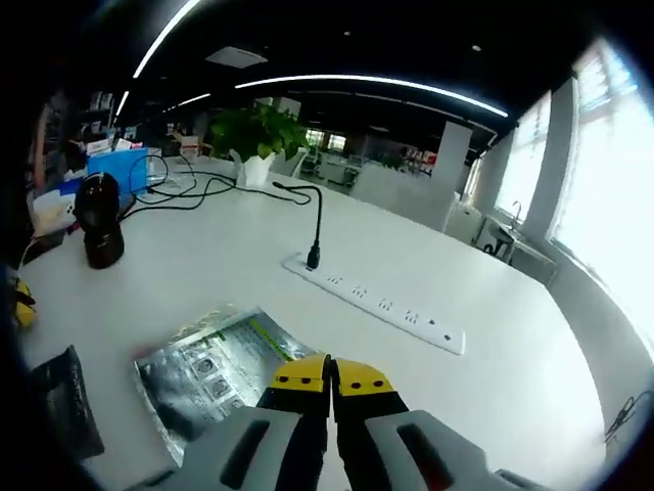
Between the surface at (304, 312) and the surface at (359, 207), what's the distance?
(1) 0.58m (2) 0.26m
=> (1) 0.58m
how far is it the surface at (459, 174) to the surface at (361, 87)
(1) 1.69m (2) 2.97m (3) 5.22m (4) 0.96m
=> (2) 2.97m
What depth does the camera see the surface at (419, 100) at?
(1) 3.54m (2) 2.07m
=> (1) 3.54m
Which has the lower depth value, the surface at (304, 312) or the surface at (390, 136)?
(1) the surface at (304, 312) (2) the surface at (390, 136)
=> (1) the surface at (304, 312)
